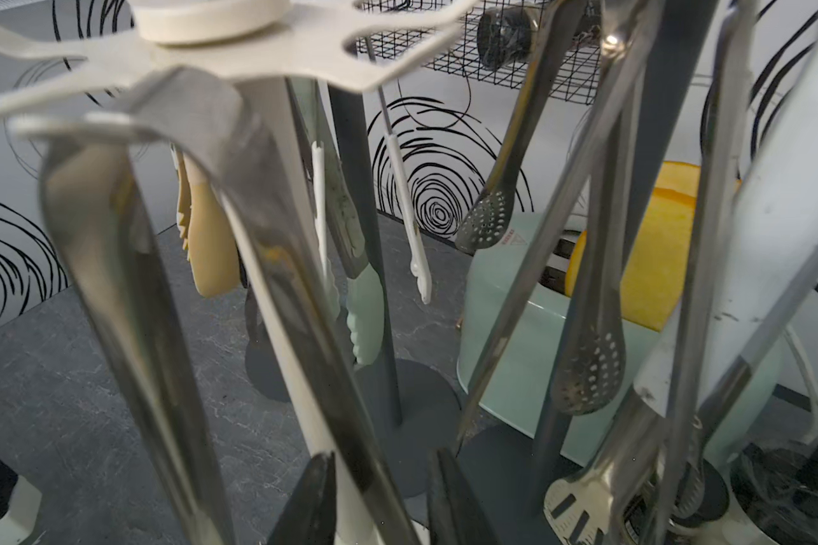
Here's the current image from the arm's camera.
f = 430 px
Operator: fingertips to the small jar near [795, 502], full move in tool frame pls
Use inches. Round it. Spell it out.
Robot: Right: ten inches / down: seven inches / forward: four inches.
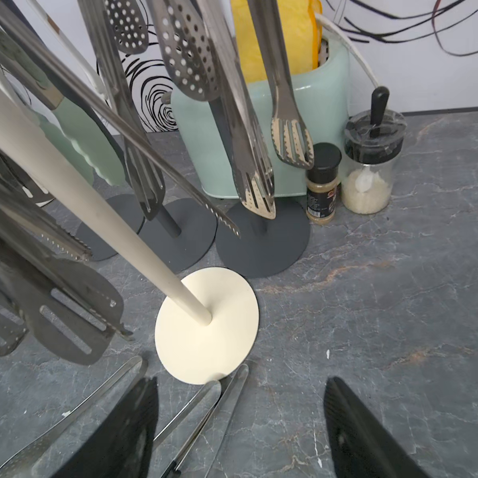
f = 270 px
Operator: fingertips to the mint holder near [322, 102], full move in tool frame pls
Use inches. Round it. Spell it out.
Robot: Right: three inches / up: three inches / forward: ten inches.
